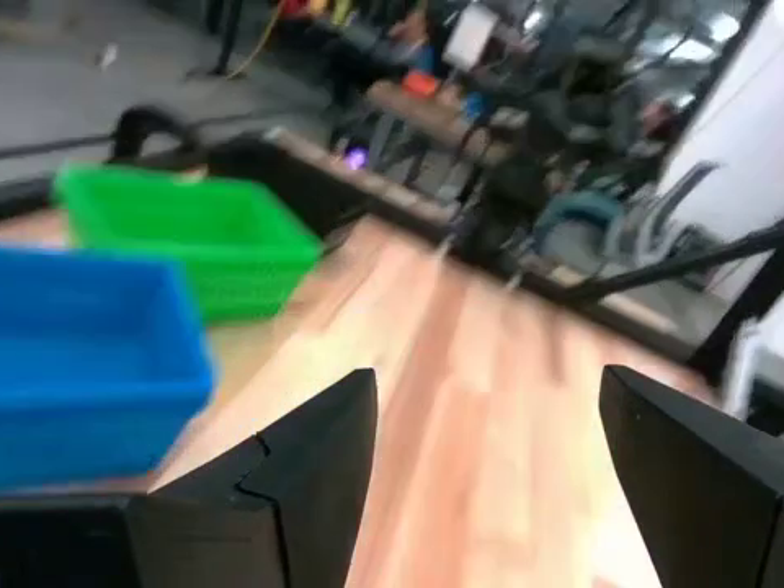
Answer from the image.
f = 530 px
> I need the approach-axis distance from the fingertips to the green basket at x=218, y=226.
~13.9 inches
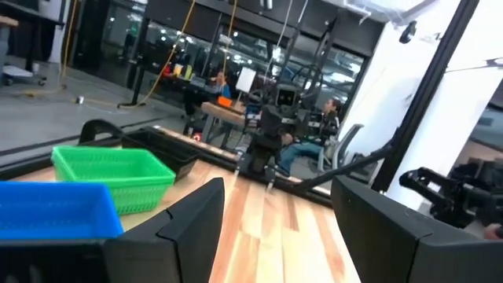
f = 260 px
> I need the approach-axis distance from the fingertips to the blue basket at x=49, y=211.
~6.5 inches
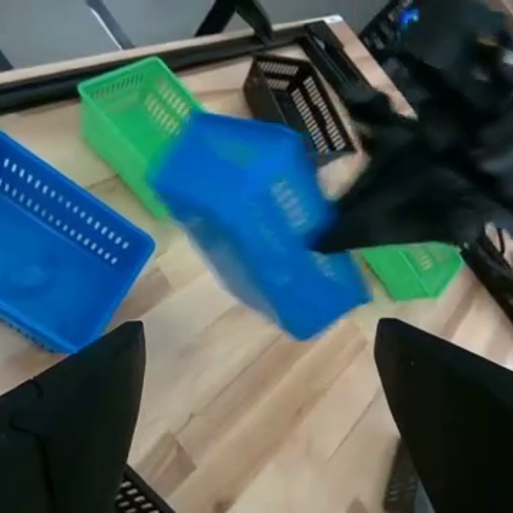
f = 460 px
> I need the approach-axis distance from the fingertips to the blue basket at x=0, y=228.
~10.7 inches
